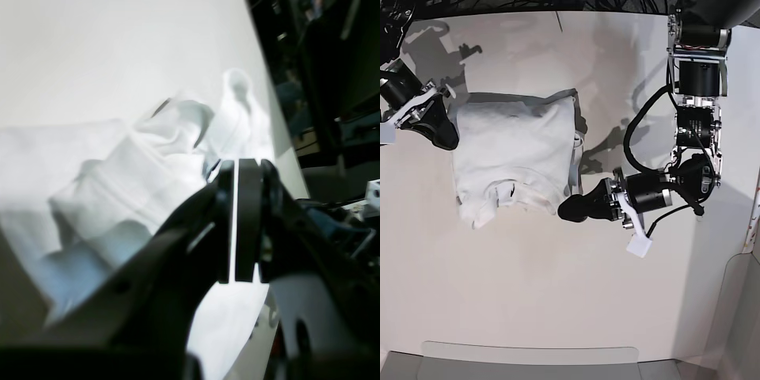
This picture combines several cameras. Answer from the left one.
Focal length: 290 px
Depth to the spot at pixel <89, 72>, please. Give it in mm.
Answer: roughly 262 mm
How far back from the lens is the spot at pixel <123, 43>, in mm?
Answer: roughly 301 mm
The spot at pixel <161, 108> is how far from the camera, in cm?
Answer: roughly 31.9 cm
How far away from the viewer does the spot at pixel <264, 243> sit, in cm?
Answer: roughly 9.3 cm
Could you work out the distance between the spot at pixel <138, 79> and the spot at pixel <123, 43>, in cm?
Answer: roughly 3.7 cm
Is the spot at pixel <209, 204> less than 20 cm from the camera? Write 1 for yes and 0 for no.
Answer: 1
